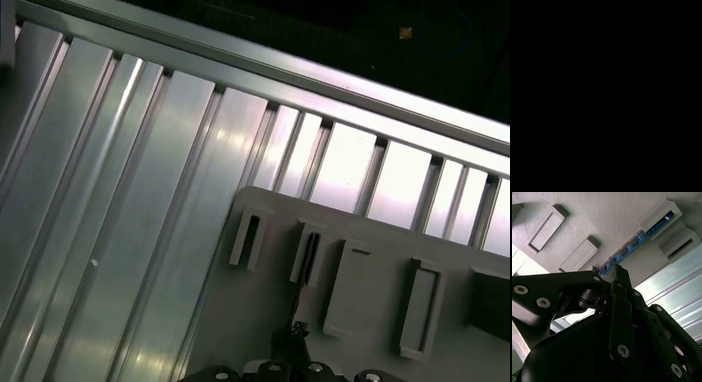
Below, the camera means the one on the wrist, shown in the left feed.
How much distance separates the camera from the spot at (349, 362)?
19.6 cm
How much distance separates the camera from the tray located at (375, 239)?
20.5 cm
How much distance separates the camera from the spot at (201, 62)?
21.7 cm
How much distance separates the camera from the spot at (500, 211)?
21.7 cm
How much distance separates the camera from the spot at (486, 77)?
100.5 cm
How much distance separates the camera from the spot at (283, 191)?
21.2 cm
